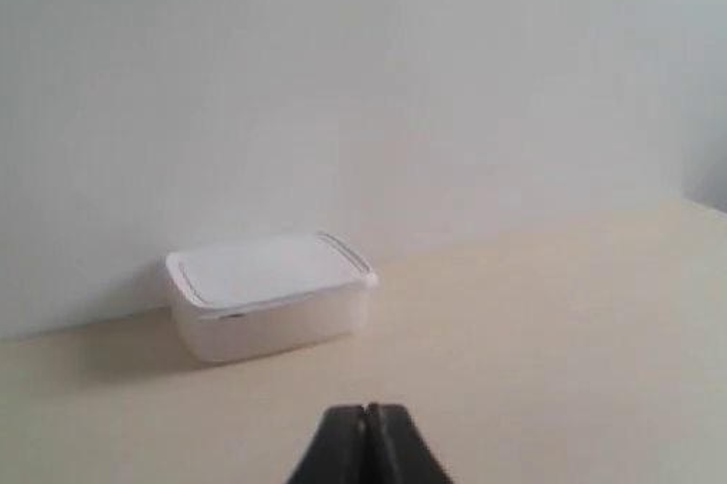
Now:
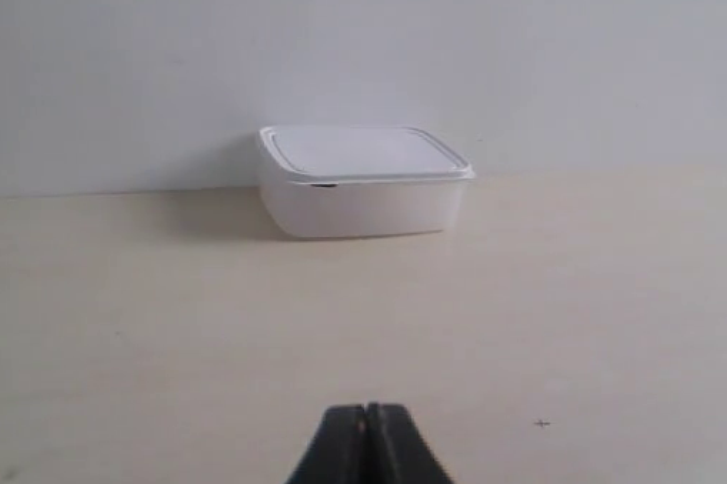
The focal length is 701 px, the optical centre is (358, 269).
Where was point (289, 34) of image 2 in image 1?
[183, 165]
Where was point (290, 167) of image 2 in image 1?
[199, 301]
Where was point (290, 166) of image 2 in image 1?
[199, 300]
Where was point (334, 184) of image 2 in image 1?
[244, 313]
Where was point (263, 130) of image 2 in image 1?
[169, 259]
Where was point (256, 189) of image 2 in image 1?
[168, 310]
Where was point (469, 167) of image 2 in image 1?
[371, 273]
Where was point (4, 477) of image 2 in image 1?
out of view
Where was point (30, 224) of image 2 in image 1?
out of view
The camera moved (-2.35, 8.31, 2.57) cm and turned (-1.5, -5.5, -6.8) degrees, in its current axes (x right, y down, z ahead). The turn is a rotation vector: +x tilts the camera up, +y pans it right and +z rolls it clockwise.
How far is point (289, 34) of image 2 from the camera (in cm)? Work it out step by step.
In image 1: (183, 165)
Lens distortion: small
Corrected for the turn = (183, 165) rotated by (1.5, 5.5, 6.8) degrees = (267, 132)
Shift in y = 132 - 34 = 98 px
Pixels from centre = 132 - 269 = -137 px
Depth = (focal length * move down - pixels from centre * move ahead) / shift = (701 * 8.31 - (-137) * 2.57) / 98 = (5825.31 - (-352.09)) / 98 = 6177.4 / 98 = 63.0 cm
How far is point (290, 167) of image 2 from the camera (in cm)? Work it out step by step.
In image 1: (199, 301)
Lens distortion: small
Corrected for the turn = (199, 301) rotated by (1.5, 5.5, 6.8) degrees = (267, 268)
Shift in y = 268 - 167 = 101 px
Pixels from centre = 268 - 269 = -1 px
Depth = (focal length * move down - pixels from centre * move ahead) / shift = (701 * 8.31 - (-1) * 2.57) / 101 = (5825.31 - (-2.57)) / 101 = 5827.88 / 101 = 57.7 cm
